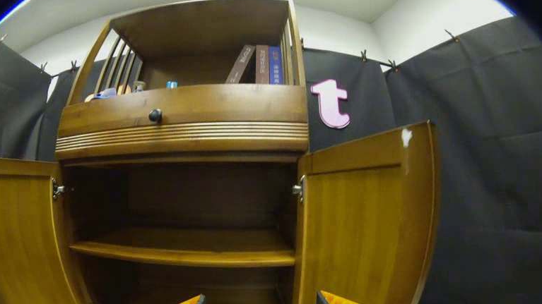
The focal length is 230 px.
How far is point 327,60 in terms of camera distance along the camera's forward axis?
1222 millimetres

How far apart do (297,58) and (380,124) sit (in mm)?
1001

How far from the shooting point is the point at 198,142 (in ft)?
0.836

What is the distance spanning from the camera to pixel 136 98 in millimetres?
262

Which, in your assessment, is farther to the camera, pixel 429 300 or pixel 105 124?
pixel 429 300

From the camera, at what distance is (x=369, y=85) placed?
1.217m

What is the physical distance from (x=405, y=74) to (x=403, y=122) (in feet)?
1.213

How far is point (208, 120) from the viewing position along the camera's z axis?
10.31 inches

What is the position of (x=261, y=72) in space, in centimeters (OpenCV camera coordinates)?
(-1.7, -19.5, 45.5)

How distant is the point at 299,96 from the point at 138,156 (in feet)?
0.731

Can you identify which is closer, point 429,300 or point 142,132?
point 142,132

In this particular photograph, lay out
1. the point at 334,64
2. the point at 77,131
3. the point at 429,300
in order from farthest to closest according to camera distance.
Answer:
the point at 334,64 > the point at 429,300 > the point at 77,131

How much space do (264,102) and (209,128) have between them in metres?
0.076

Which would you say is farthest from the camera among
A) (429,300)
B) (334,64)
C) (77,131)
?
(334,64)

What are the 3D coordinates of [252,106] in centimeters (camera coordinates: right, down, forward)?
(-2.2, -6.3, 27.1)

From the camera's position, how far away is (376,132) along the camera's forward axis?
44.78 inches

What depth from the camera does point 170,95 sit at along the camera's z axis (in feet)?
0.871

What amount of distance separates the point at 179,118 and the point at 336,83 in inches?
42.71

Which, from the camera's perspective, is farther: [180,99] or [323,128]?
[323,128]

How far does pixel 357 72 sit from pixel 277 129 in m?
1.221

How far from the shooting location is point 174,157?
0.845ft

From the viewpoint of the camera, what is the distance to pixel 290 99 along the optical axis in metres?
0.280

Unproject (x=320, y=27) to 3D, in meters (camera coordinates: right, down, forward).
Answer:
(0.423, -1.231, 1.621)
